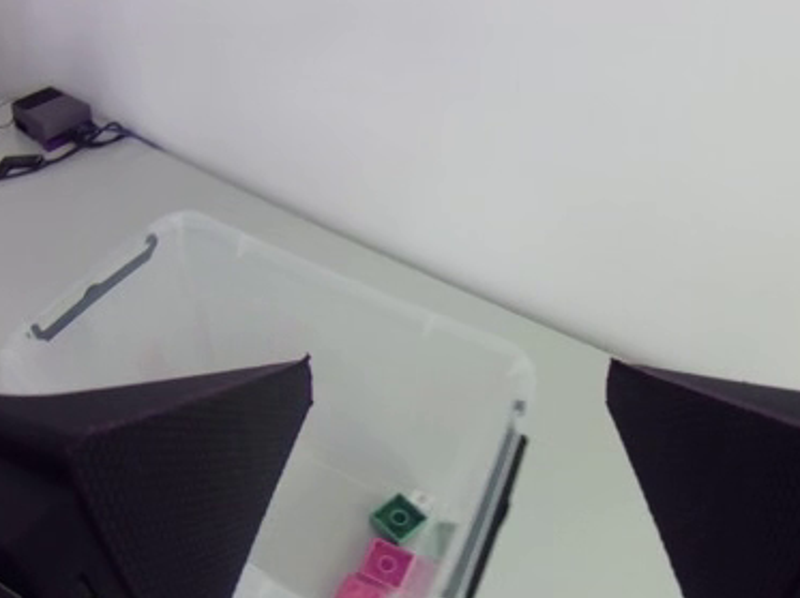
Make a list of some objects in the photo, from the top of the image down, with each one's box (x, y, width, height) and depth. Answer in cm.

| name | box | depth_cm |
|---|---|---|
| green toy block | [371, 495, 56, 49] | 32.5 |
| pink toy block | [358, 538, 56, 49] | 29.3 |

